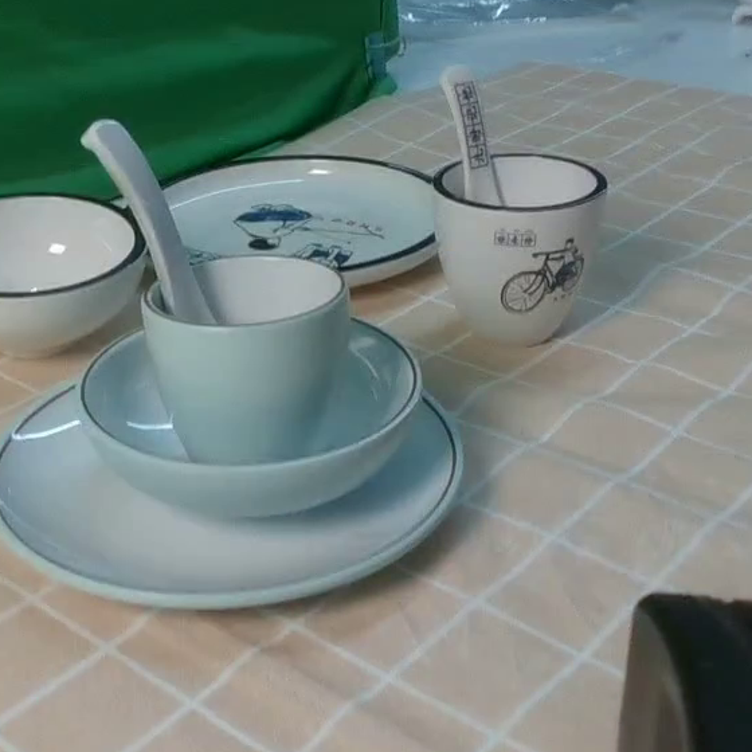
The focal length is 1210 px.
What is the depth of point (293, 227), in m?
0.708
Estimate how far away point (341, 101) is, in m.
0.905
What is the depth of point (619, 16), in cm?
115.9
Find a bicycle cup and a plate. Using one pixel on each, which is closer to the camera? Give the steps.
Bicycle cup: pixel (521, 245), depth ≈ 52.9 cm
Plate: pixel (145, 553), depth ≈ 42.6 cm
Compare the depths: 42.6 < 52.9
Answer: plate
